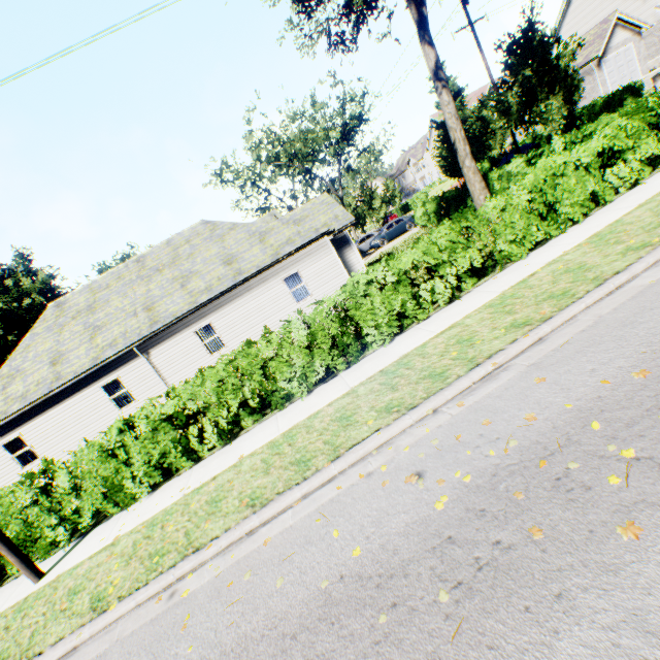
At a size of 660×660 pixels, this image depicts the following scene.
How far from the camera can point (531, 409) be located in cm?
404

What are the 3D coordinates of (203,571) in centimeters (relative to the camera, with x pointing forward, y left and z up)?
(453, 173, -332)

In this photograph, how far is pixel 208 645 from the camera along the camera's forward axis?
3.48 m

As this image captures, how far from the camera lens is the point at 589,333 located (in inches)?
187

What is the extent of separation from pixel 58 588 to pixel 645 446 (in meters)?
9.02

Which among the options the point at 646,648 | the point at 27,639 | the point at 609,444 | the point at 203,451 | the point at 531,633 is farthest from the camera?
the point at 203,451

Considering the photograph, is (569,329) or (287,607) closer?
(287,607)

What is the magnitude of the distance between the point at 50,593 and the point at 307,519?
5.45 metres

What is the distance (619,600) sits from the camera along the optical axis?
7.16ft

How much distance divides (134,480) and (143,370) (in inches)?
382

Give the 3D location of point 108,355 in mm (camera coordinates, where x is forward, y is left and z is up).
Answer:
(15383, 10311, -1178)

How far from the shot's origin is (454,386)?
16.8 feet

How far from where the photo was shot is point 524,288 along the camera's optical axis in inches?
273

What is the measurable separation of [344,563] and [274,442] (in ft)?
10.9

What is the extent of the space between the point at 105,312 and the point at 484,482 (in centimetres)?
1941

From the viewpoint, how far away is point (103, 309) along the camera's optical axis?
1752 cm

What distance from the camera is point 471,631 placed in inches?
96.0

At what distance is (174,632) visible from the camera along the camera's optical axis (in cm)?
386

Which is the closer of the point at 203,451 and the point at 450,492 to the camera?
the point at 450,492

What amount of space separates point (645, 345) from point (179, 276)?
18.1 metres

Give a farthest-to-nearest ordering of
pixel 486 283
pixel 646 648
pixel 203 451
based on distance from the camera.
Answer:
pixel 486 283 > pixel 203 451 > pixel 646 648

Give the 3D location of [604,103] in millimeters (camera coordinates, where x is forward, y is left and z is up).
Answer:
(25234, -21016, 17309)

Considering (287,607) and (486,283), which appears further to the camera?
(486,283)
